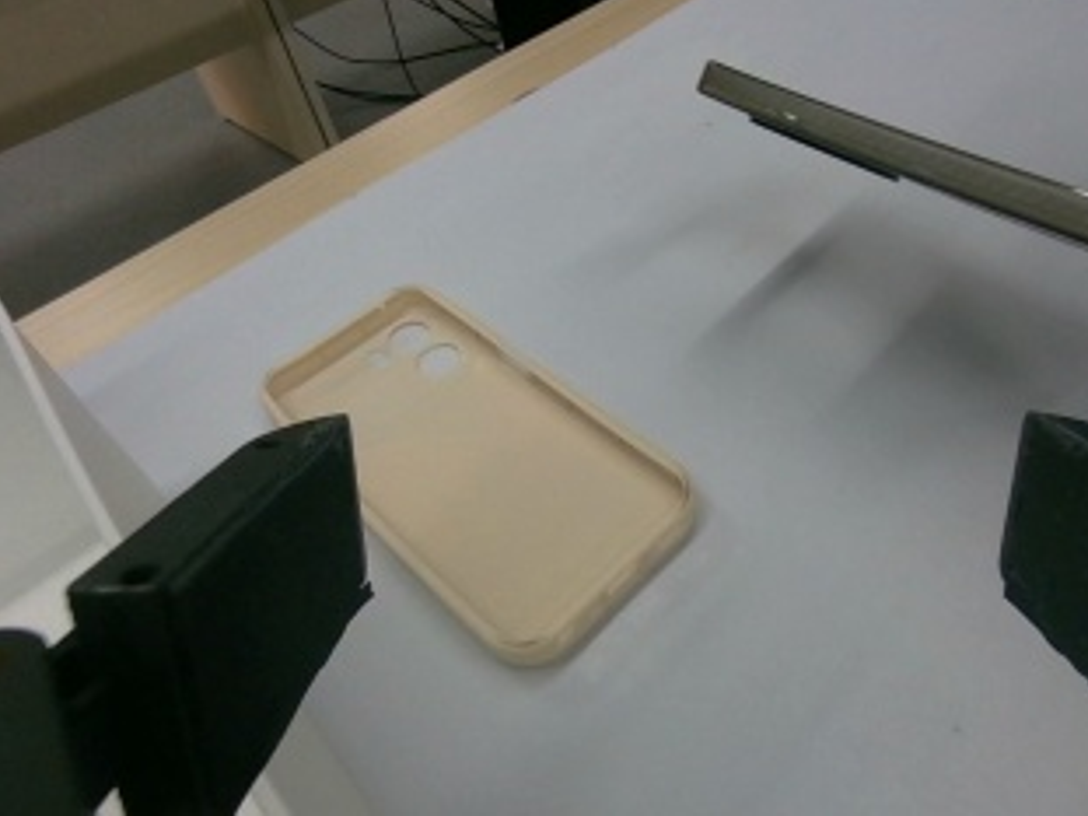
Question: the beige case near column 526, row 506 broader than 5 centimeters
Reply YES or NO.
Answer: YES

